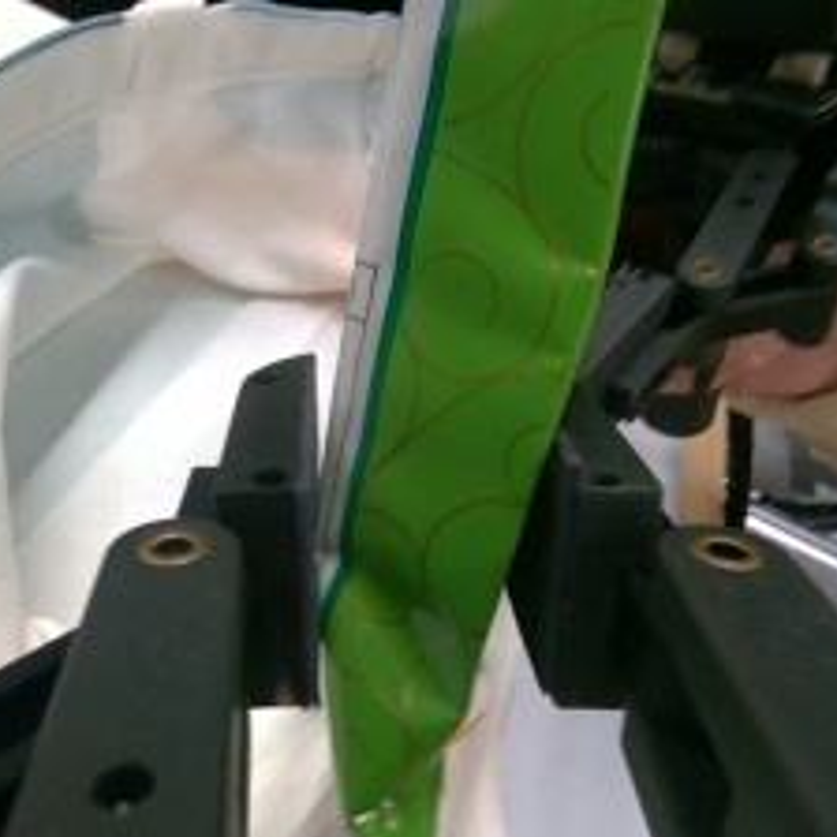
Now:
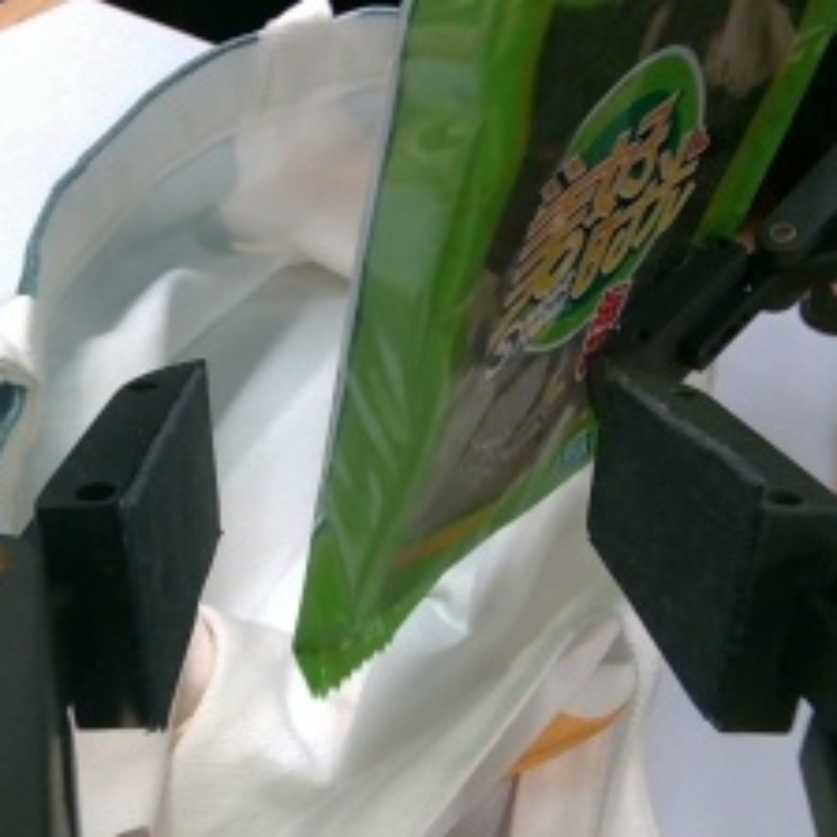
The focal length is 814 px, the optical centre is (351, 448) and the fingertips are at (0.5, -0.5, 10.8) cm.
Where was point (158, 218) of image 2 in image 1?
[7, 201]
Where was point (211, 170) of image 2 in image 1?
[68, 154]
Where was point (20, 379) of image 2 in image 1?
out of view
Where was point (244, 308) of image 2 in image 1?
[102, 304]
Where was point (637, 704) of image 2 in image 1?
[487, 718]
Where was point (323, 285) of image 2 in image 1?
[189, 285]
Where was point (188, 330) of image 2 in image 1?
[38, 324]
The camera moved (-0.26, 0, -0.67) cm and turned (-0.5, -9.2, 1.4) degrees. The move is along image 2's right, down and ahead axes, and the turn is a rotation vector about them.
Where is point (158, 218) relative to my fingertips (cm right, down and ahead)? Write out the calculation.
Match in image 1: (7, 201)
Lens distortion: small, but the parallax is too slight for a reliable depth
Depth ≈ 26.5 cm
Right of the camera = (x − centre x) × depth / focal length = (158 − 351) × 26.5 / 814 = -6.3 cm
Down from the camera = (y − centre y) × depth / focal length = (218 − 448) × 26.5 / 814 = -7.5 cm
Offset = (right, down, depth) − fingertips = (-6.3, -7.5, 26.5) − (0.5, -0.5, 10.8) = (-6.8, -7.0, 15.7) cm
If I closed now, would that point be between the fingertips? no
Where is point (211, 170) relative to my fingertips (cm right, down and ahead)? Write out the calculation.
Match in image 1: (68, 154)
Lens distortion: small, but the parallax is too slight for a reliable depth
Depth ≈ 28.1 cm
Right of the camera = (x − centre x) × depth / focal length = (211 − 351) × 28.1 / 814 = -4.8 cm
Down from the camera = (y − centre y) × depth / focal length = (170 − 448) × 28.1 / 814 = -9.6 cm
Offset = (right, down, depth) − fingertips = (-4.8, -9.6, 28.1) − (0.5, -0.5, 10.8) = (-5.3, -9.1, 17.3) cm
If I closed now, would that point be between the fingertips? no
